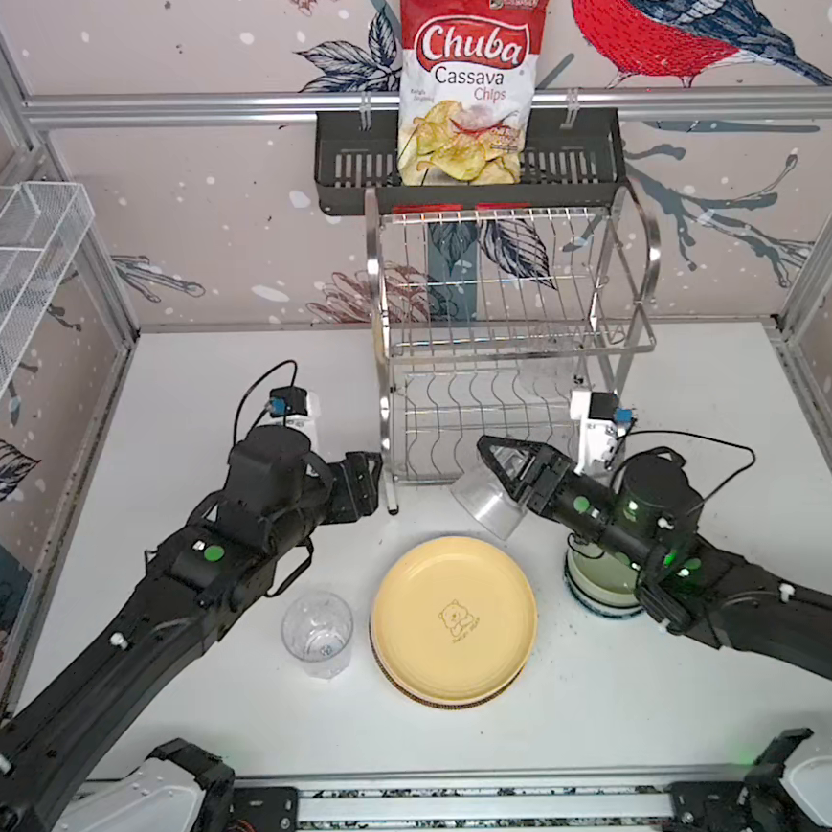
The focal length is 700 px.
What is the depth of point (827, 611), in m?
0.534
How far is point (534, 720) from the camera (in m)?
0.833
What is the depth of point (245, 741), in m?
0.811
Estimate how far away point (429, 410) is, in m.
1.043
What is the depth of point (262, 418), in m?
0.686
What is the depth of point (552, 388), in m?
1.080
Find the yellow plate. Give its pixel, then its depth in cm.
(453, 620), 86.2 cm
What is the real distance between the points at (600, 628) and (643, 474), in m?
0.347
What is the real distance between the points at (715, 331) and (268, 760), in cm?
96.5
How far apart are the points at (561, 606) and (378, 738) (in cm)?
27.9
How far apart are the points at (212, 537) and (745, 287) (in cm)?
102.0
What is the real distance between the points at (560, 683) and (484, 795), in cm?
15.3
